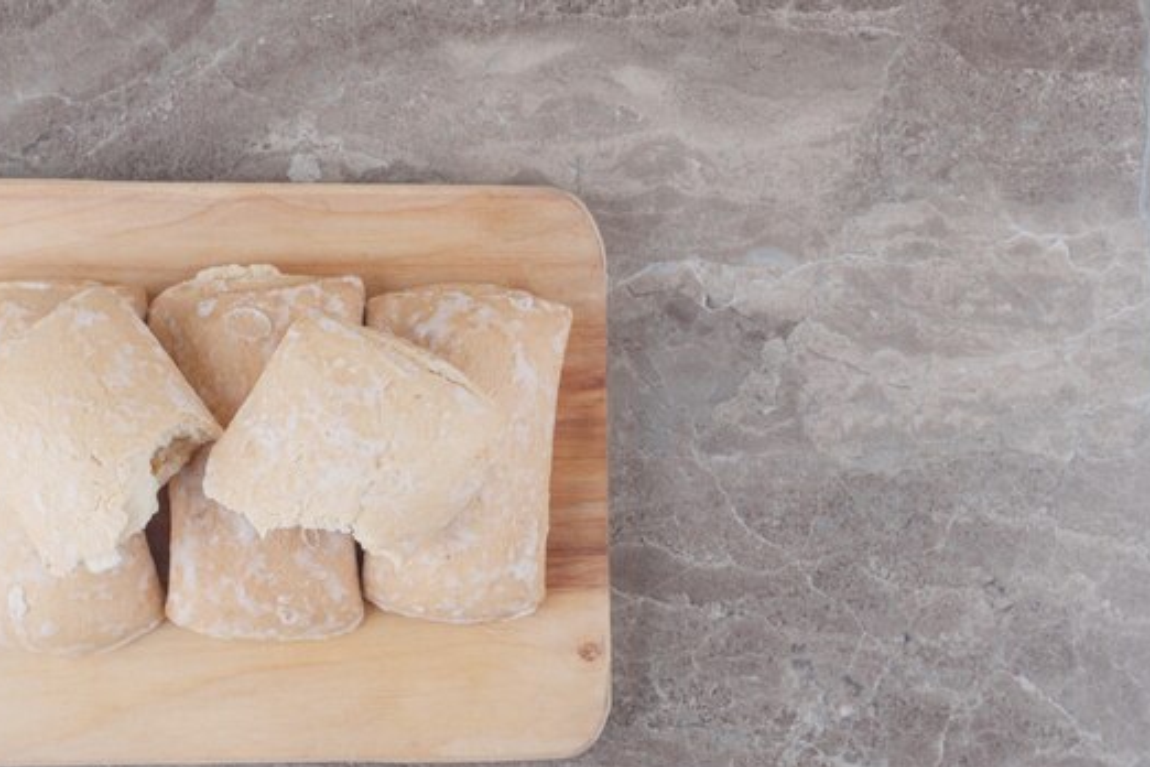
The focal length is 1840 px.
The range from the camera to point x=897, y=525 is 58 centimetres.
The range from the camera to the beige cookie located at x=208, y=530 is 52 centimetres.
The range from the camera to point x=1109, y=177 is 58 centimetres.
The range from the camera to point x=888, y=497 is 58 centimetres.
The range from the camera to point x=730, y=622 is 58 centimetres.
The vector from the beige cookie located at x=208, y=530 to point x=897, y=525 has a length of 22 centimetres.
